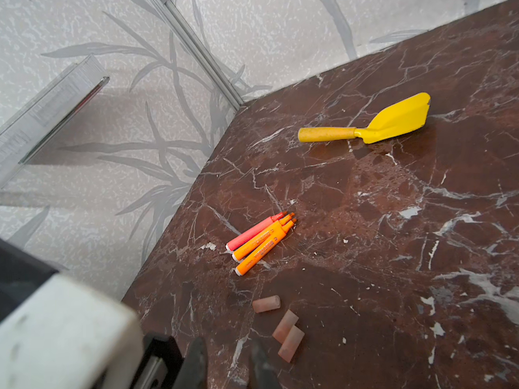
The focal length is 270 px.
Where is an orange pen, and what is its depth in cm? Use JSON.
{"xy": [282, 230], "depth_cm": 41.8}
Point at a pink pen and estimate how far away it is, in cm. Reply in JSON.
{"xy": [247, 235], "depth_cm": 46.1}
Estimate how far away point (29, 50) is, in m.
0.59
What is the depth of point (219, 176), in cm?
68.4
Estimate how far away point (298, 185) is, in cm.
47.1
